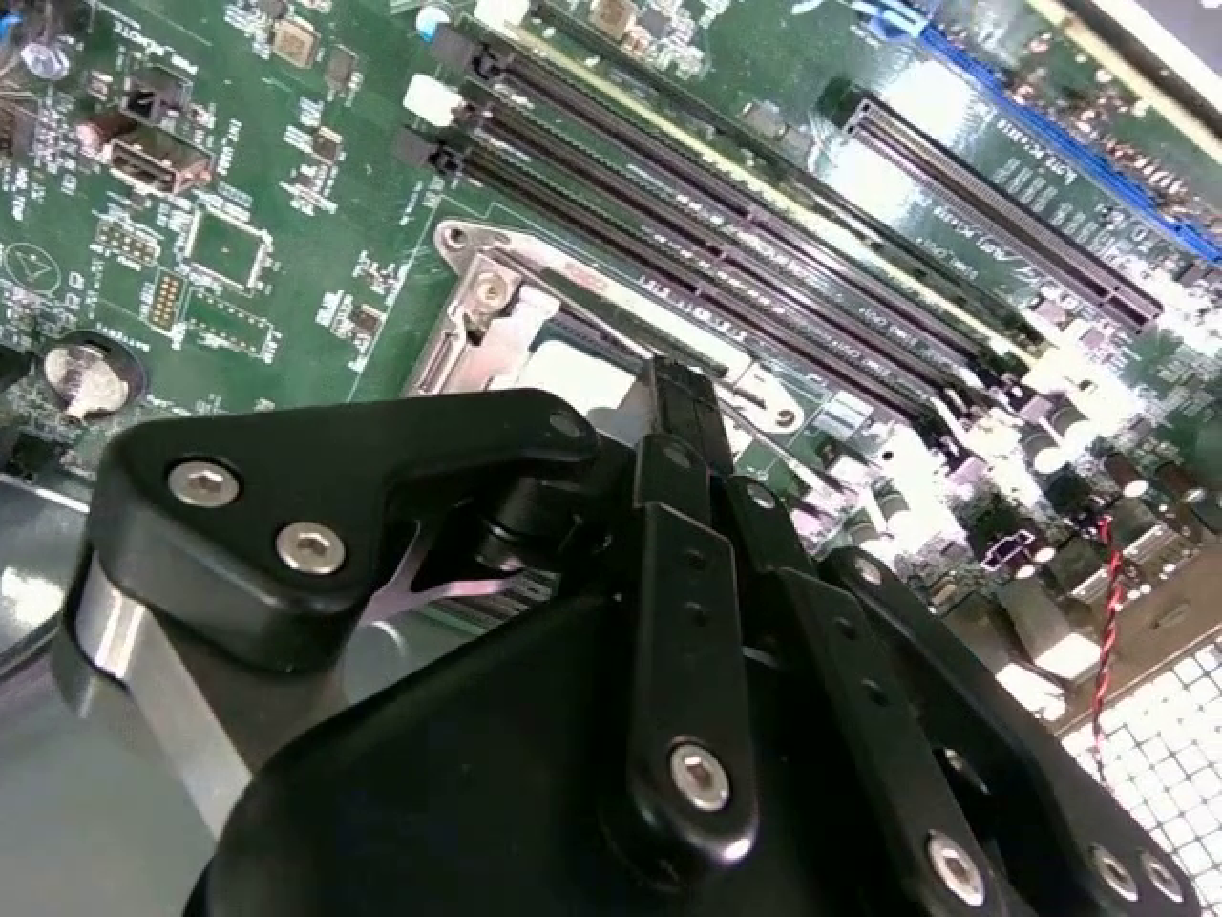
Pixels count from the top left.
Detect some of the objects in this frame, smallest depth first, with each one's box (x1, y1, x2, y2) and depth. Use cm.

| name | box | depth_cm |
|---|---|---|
| green motherboard | [0, 0, 1222, 481] | 16.8 |
| red twisted wire | [1092, 518, 1125, 785] | 18.7 |

